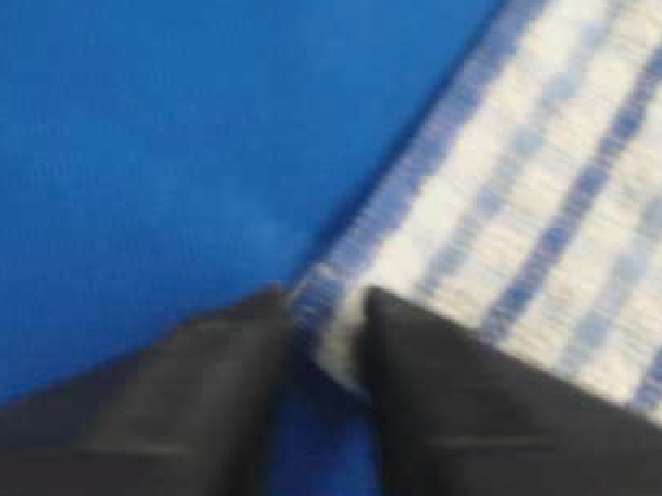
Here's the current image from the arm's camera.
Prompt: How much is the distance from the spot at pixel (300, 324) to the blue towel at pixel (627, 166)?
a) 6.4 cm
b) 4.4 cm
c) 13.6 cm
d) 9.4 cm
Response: a

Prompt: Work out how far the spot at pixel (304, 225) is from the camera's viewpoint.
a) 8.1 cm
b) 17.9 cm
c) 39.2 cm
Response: b

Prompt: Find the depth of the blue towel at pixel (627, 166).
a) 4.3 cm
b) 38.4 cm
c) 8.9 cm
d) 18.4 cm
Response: d

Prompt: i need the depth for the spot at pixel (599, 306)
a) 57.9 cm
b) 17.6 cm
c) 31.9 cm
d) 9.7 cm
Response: b

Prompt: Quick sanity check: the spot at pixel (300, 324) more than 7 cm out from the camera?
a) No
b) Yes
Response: b

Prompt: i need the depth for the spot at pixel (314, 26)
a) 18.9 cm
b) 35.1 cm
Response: a

